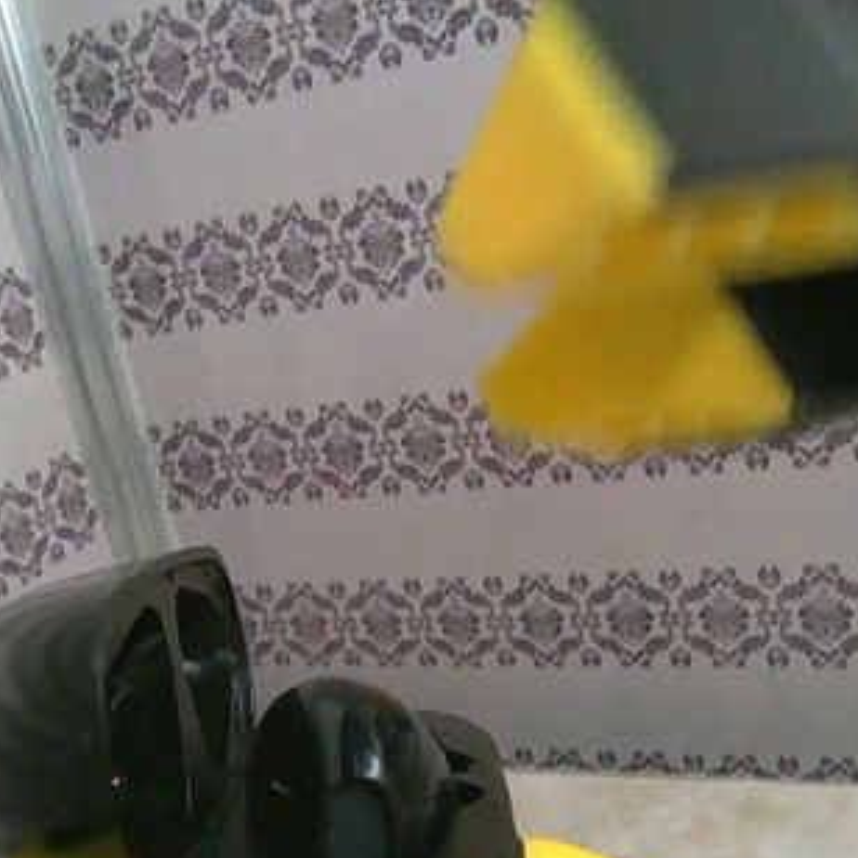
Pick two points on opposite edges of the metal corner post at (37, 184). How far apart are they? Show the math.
True span ≈ 4.7 cm
Opposite edges: (8, 193), (75, 173)
Apparent span = sqrt((75 - 8)^2 + (193 - 173)^2) = 70 px
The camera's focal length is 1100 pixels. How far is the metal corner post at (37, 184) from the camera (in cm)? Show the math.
Depth = focal length * true span / apparent span = 1100 * 4.7 / 70 = 73.9 cm
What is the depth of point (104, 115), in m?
0.730
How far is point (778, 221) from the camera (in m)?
0.154
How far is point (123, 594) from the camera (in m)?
0.074
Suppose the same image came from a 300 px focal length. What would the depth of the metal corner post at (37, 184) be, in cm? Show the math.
Depth = focal length * true span / apparent span = 300 * 4.7 / 70 = 20.1 cm
